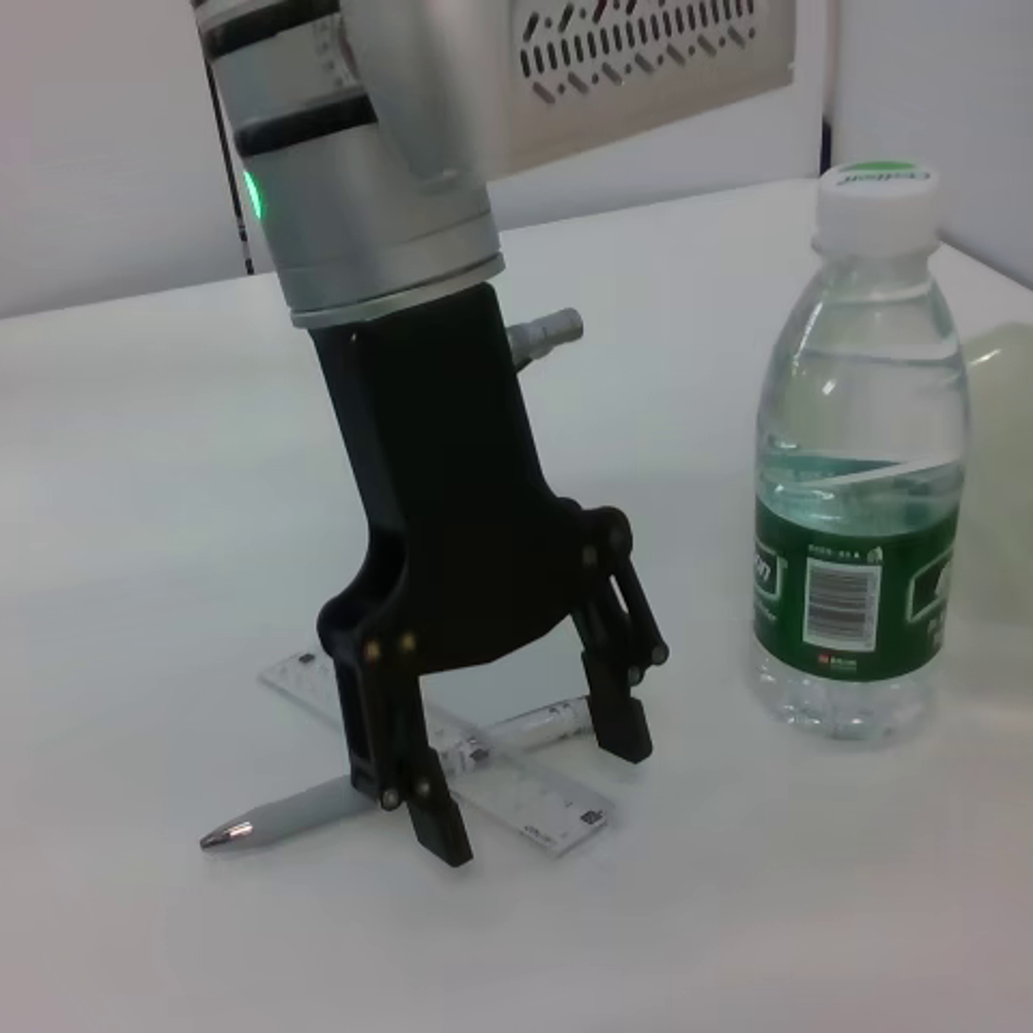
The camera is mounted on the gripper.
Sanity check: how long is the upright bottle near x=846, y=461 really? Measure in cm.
approx. 17.7 centimetres

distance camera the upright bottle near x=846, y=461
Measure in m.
approx. 0.369 metres

